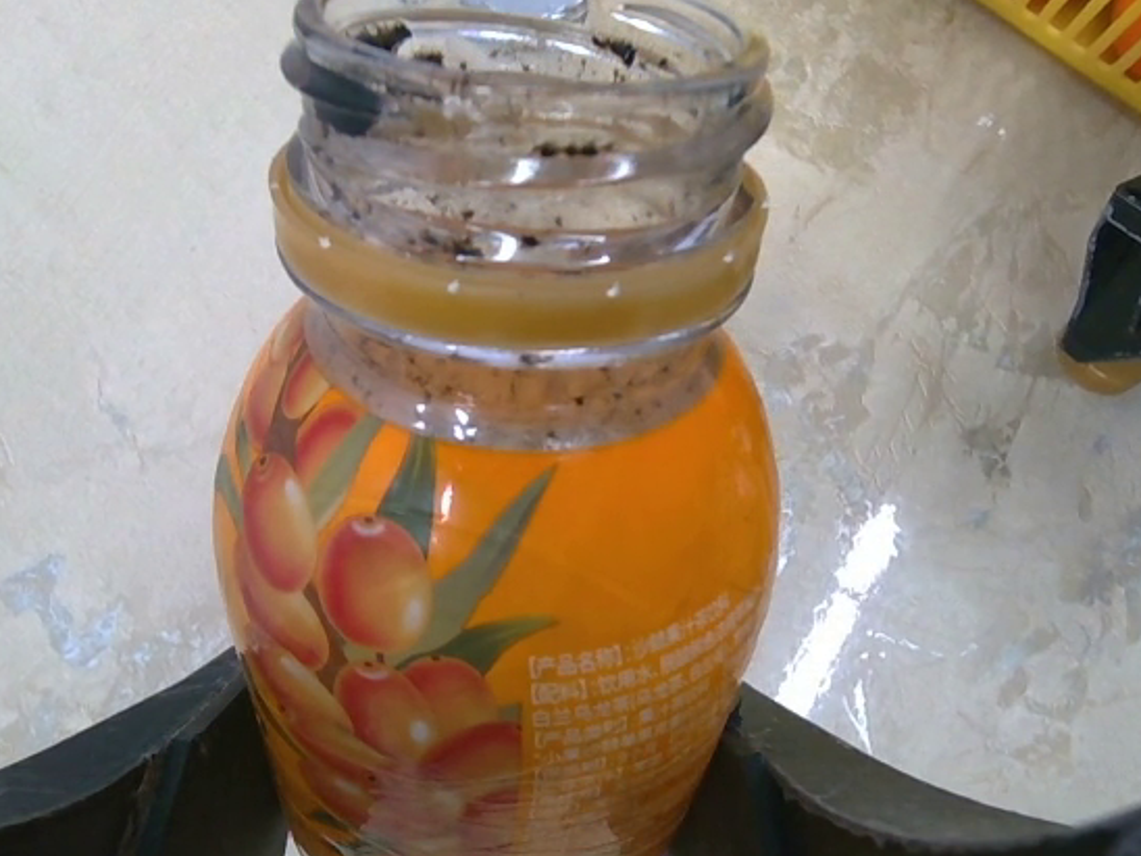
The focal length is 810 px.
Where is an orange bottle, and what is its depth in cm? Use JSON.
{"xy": [498, 486], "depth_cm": 6.3}
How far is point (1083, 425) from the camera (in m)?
0.362
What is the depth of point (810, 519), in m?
0.354
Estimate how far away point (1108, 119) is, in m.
0.399
